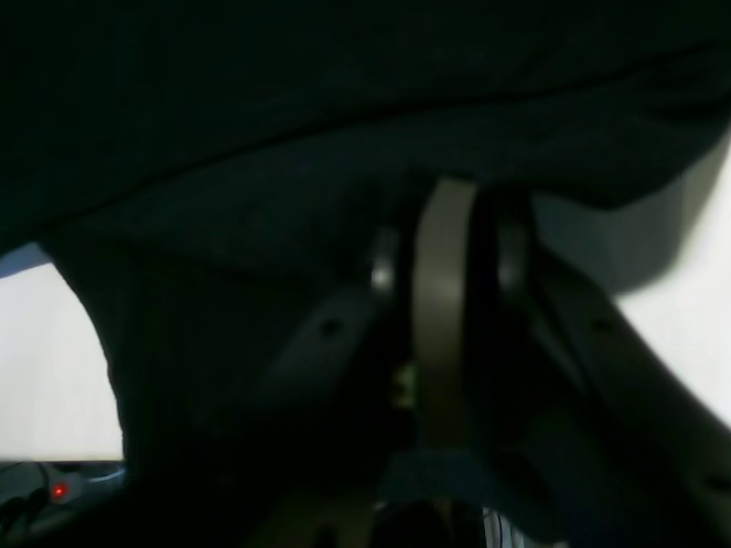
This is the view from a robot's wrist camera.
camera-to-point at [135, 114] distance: 21.1 cm.
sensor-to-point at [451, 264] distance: 9.7 cm.
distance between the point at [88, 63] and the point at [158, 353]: 10.1 cm.
